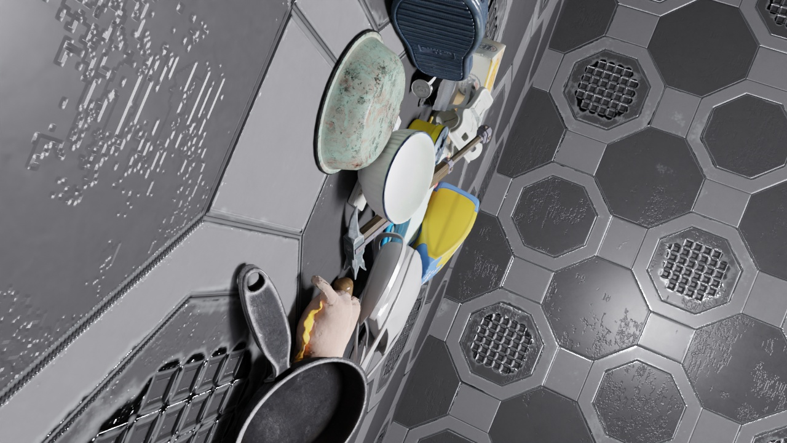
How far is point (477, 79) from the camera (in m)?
1.077
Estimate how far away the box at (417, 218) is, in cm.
99.9
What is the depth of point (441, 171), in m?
0.819
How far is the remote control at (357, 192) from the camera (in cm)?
74.6
